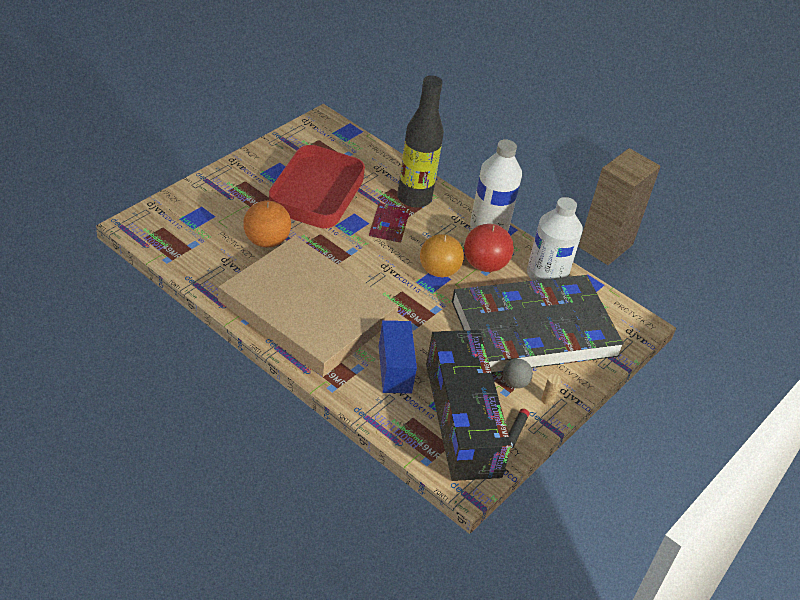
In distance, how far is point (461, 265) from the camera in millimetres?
1773

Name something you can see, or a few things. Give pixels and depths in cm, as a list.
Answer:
- cylinder [551,389]: 156.2 cm
- box [467,406]: 147.4 cm

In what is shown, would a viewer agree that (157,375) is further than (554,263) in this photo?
Yes

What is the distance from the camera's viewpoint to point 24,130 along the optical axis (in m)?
3.366

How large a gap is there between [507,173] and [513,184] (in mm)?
22

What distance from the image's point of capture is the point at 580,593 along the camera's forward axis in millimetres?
2450

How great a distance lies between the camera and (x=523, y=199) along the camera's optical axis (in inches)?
133.91

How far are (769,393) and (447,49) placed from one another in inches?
67.74

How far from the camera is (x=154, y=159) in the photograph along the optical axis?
3.338m

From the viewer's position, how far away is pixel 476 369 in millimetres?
1523

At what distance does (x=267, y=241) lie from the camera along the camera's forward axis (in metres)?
1.716

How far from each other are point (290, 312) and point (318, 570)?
0.983 meters

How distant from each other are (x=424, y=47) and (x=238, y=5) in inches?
27.14

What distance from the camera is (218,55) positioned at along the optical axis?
12.349 feet

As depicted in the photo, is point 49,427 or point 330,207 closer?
point 330,207

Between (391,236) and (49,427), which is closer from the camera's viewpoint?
(391,236)

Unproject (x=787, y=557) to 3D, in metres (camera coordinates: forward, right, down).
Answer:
(2.579, 0.898, 0.596)

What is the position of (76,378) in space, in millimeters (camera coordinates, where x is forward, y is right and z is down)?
(2716, -789, 191)
